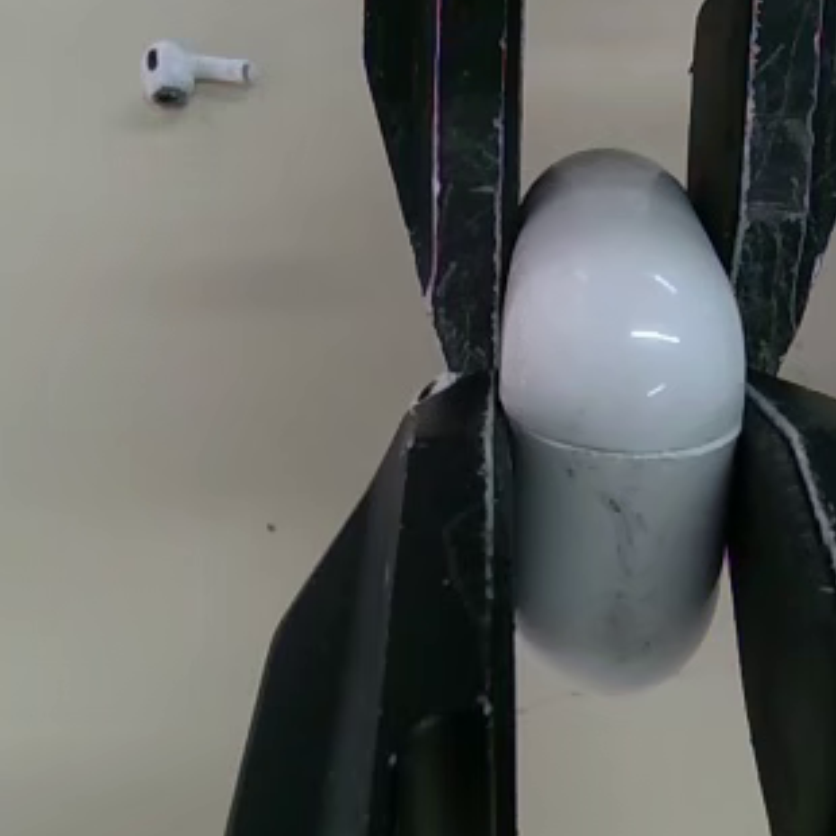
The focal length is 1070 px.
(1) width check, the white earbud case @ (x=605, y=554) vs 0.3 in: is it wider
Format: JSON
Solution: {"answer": true}
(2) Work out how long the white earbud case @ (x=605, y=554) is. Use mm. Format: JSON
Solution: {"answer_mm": 47}
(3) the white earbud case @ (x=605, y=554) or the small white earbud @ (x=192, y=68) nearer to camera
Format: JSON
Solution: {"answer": "white earbud case"}
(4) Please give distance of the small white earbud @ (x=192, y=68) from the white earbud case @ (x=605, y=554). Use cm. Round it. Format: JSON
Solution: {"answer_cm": 24}
